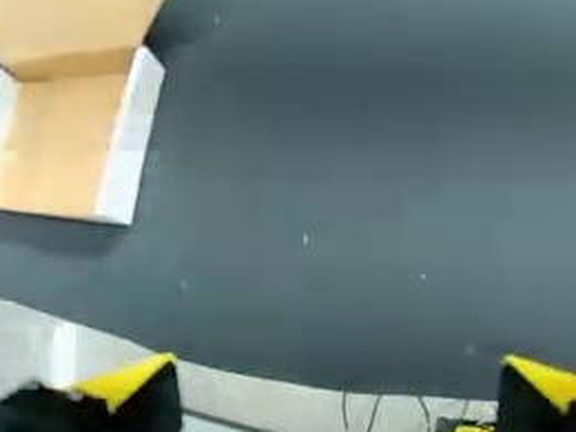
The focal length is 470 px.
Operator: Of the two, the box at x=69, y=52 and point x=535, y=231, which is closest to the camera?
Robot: Point x=535, y=231 is the nearer one.
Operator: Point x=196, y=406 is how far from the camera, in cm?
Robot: Estimated at 109.3 cm.
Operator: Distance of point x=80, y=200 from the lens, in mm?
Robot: Estimated at 390 mm.
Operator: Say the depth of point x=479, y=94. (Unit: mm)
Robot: The depth is 318 mm.
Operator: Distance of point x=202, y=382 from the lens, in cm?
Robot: Roughly 110.0 cm from the viewpoint.
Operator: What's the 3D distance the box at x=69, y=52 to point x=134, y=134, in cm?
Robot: My estimate is 11.1 cm.
